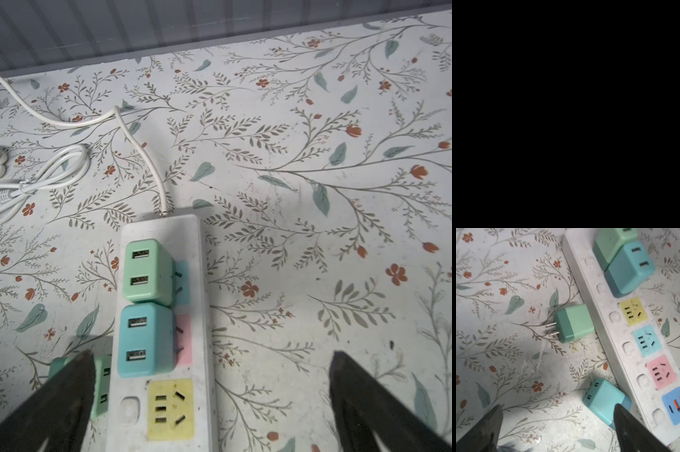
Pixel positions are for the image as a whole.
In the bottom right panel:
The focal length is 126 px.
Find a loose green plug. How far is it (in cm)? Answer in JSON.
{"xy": [572, 323], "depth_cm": 16.5}
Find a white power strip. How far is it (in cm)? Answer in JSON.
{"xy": [597, 308], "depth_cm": 17.3}
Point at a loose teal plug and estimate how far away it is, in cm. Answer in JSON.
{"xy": [601, 402], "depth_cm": 15.2}
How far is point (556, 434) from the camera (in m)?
0.162
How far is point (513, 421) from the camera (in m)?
0.158
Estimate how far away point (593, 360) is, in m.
0.188
